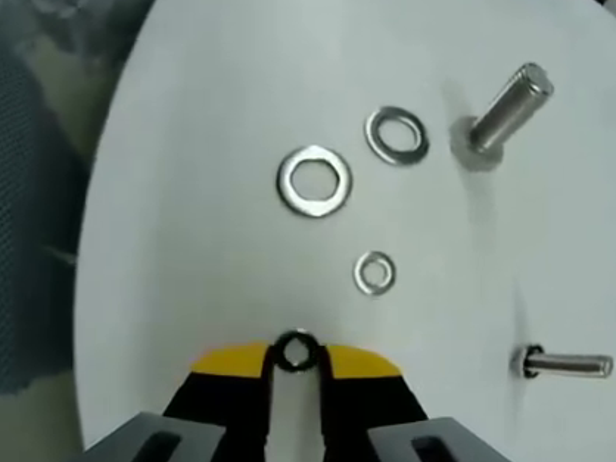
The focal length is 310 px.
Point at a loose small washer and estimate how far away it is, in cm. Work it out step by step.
Pixel: (373, 275)
Edges: (374, 252), (374, 295)
Apparent span = 295 - 252 = 43 px
Real span: about 1.9 cm
Depth = focal length * real span / apparent span = 310 * 1.9 / 43 = 13.7 cm
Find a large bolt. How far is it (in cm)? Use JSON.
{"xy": [503, 112], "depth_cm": 11.4}
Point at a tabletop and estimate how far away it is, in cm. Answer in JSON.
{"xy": [245, 28], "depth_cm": 18.3}
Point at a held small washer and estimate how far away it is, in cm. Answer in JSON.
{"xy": [298, 350], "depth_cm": 12.0}
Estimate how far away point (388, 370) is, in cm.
8.3
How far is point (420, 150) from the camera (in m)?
0.15
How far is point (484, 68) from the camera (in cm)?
17.6
